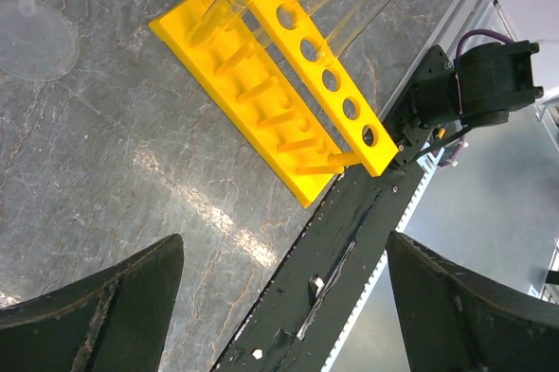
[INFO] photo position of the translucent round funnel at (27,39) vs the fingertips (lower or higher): higher
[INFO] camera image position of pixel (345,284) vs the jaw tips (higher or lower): lower
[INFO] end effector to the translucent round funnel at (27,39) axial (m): 0.19
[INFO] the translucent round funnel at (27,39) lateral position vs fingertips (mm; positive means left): 199
